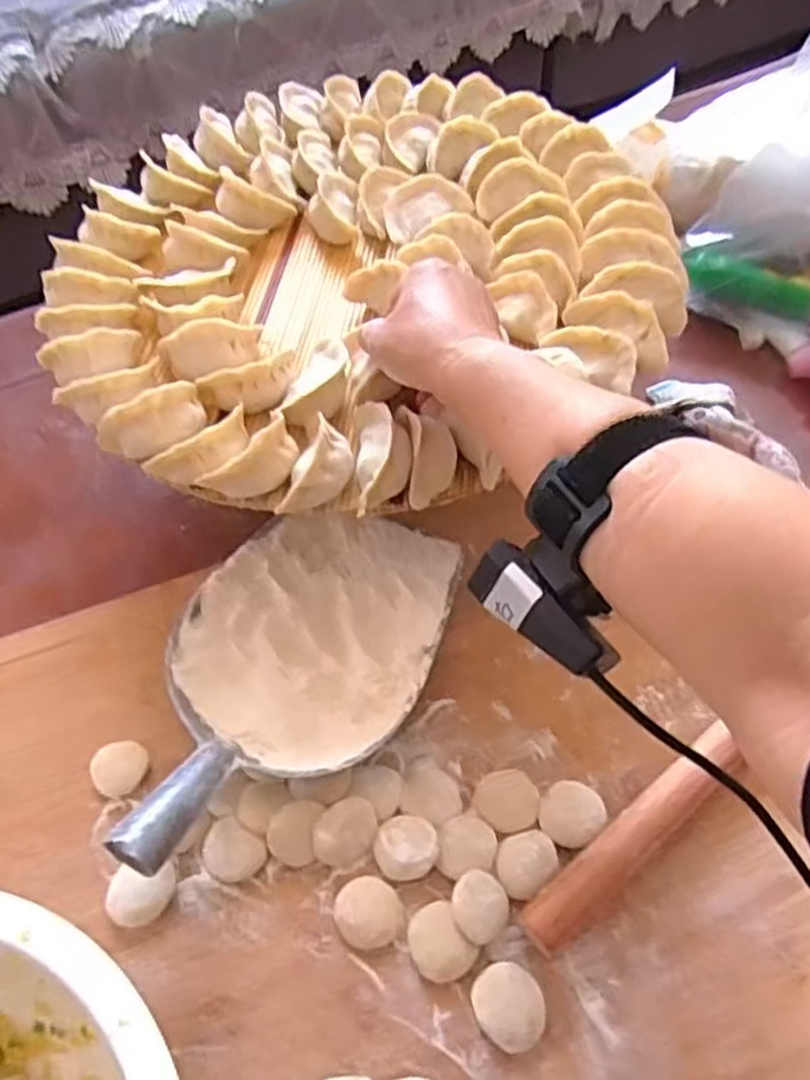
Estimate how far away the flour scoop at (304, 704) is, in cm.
46.5
